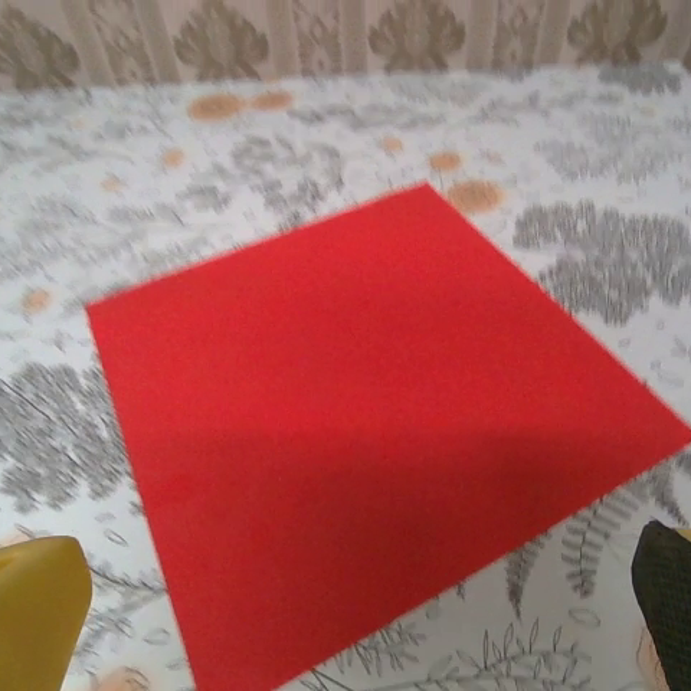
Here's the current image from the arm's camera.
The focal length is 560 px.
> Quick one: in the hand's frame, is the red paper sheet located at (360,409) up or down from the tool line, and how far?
1.9 inches down.
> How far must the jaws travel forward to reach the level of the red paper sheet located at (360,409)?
4.9 inches.
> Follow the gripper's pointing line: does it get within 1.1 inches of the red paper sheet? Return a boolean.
False
